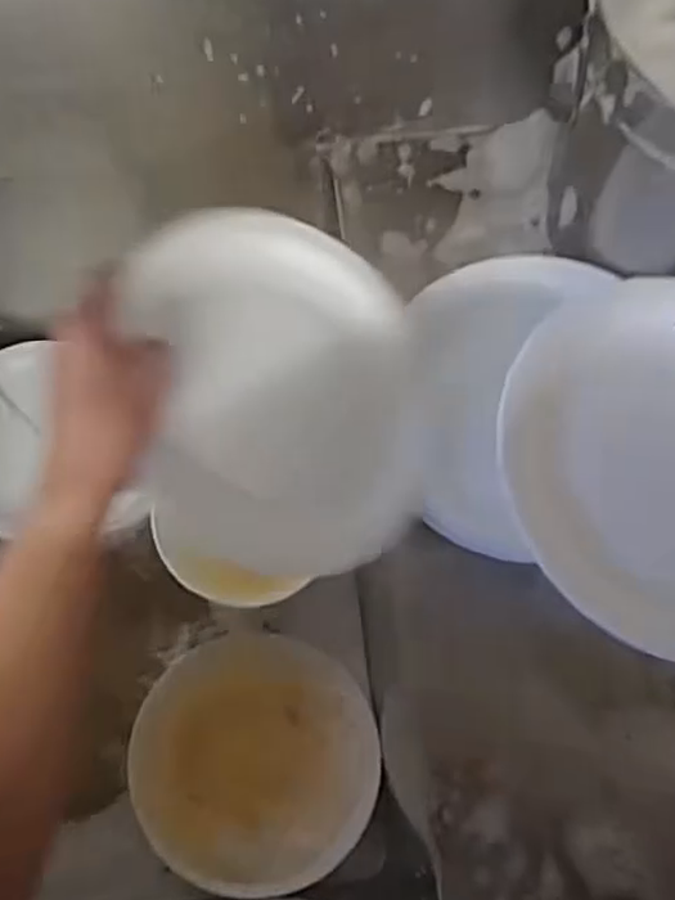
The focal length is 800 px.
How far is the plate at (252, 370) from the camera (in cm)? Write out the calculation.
Endpoints: (266, 210), (266, 574)
Physical size: about 23.5 cm
Size in the image = 574 - 210 = 364 px
Distance = focal length * physical size / size in the image = 800 * 23.5 / 364 = 51.6 cm
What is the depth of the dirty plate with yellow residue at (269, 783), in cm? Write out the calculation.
Endpoints: (253, 631), (253, 899)
Physical size: about 27.3 cm
Size in the image = 899 - 631 = 268 px
Distance = focal length * physical size / size in the image = 800 * 27.3 / 268 = 81.5 cm
